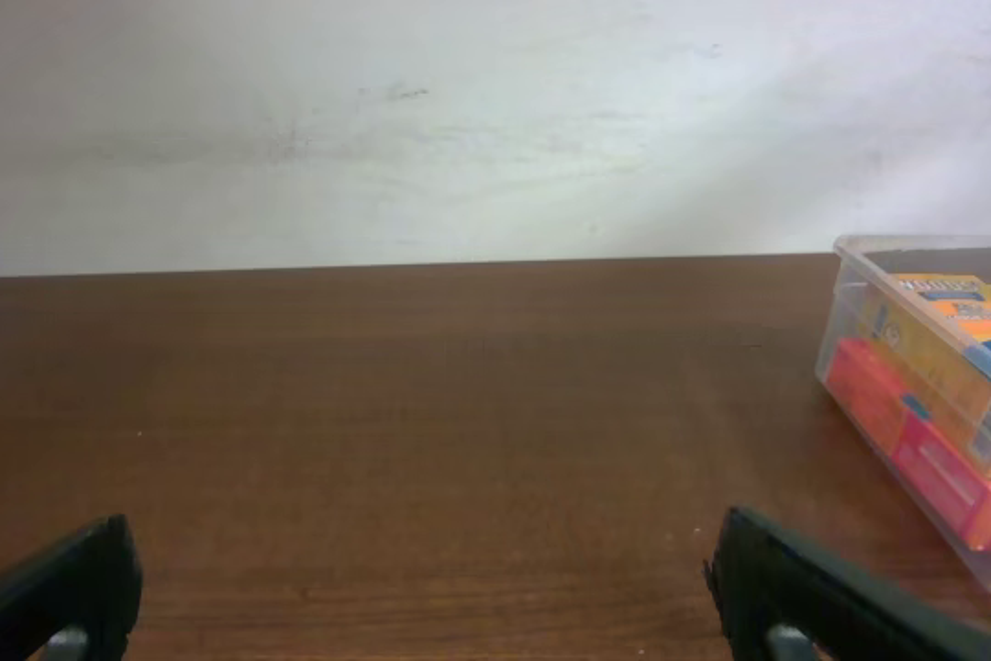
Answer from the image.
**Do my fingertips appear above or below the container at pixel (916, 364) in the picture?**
In the picture, the fingertips are below the container at pixel (916, 364).

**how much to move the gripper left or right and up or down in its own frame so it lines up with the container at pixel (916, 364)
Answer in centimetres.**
It's 26.7 centimetres right and 8.6 centimetres down.

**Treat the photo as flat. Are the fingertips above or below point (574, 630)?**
In the photo, the fingertips are above point (574, 630).

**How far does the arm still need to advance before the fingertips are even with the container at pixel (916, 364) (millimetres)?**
Approximately 213 millimetres.

